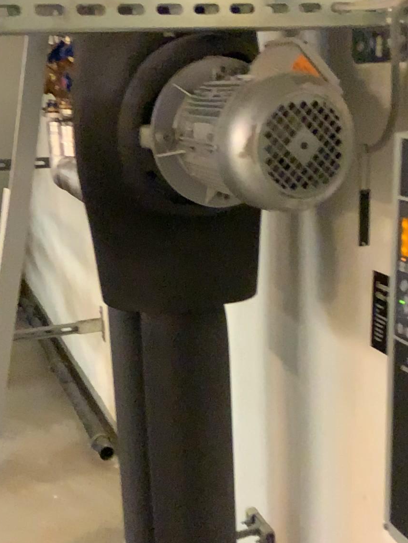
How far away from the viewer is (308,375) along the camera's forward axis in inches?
58.4

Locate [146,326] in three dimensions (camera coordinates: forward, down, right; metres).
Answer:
(1.23, 0.09, -0.09)

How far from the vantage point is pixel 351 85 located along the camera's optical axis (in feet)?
3.90

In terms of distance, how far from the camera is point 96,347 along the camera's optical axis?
350 cm

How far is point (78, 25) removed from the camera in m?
0.94

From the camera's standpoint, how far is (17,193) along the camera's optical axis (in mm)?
2076

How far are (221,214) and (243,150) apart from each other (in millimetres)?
340

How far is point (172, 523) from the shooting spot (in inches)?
53.7

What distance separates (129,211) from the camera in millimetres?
1151

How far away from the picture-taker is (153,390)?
4.27 ft

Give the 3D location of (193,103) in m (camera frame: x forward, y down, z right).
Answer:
(0.96, -0.21, -0.01)

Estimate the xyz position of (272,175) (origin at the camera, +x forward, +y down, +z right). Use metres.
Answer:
(0.84, -0.11, 0.08)

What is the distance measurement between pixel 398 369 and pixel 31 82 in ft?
4.53

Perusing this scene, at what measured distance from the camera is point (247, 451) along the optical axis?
1.84 m
